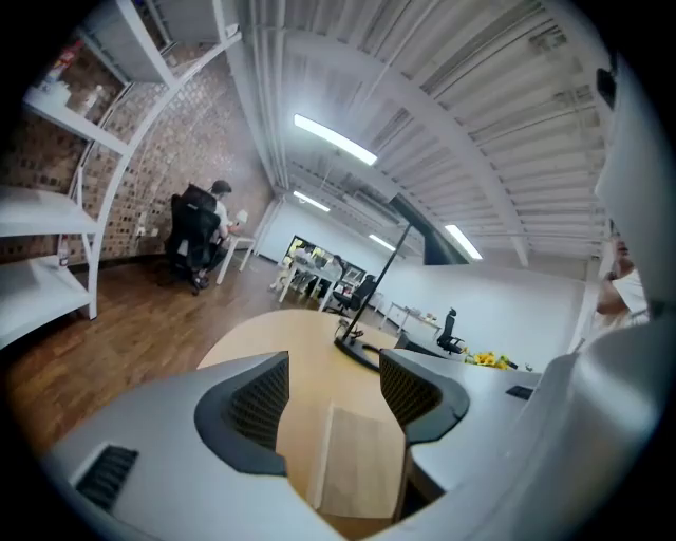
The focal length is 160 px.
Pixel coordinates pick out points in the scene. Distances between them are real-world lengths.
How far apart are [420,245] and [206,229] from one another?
5.577 m

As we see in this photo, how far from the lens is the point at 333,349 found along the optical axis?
0.426 metres

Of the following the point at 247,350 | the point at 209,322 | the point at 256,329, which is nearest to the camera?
the point at 247,350

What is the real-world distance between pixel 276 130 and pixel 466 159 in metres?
3.047

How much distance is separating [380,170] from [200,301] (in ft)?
11.844

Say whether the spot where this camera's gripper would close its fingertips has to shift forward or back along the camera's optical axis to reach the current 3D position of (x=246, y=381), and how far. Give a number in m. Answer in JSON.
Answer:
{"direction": "back", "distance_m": 0.058}

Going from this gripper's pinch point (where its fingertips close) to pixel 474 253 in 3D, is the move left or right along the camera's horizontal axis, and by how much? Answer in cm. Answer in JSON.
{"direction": "right", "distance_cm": 275.8}

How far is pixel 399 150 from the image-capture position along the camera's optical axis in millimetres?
2132

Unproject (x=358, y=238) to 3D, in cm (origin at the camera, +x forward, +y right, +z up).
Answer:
(561.3, 74.5, 106.9)

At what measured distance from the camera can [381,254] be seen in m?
5.724

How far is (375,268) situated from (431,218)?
2.824 m

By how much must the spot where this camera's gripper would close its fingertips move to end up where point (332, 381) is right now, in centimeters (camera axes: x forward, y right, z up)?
(18.1, -2.0, -18.4)

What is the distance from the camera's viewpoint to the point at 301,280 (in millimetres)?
3916

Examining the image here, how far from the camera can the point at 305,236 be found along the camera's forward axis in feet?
17.821

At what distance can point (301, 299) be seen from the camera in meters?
3.428

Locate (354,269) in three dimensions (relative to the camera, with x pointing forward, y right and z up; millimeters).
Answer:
(5607, 588, -67)

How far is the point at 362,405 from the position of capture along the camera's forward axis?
0.250 metres

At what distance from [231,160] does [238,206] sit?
1257mm

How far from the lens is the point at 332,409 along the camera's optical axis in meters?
0.216

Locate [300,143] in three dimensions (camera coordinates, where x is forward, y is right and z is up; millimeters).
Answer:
(2830, -788, 2651)

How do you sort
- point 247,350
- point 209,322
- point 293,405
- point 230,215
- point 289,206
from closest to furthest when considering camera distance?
point 293,405 → point 247,350 → point 209,322 → point 230,215 → point 289,206

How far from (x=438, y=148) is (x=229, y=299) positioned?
357.5 centimetres

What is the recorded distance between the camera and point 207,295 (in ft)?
5.436

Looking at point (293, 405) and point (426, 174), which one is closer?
point (293, 405)

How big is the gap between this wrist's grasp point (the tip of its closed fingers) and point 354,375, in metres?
0.311

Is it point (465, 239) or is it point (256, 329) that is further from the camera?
point (465, 239)

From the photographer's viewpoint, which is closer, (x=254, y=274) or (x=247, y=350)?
(x=247, y=350)
